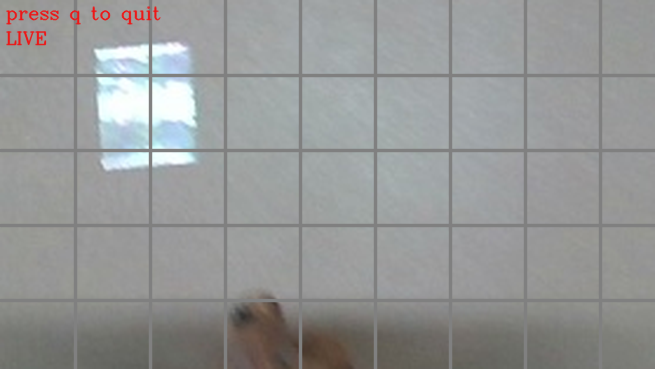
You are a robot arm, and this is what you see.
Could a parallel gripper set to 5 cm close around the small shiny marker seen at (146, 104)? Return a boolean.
true
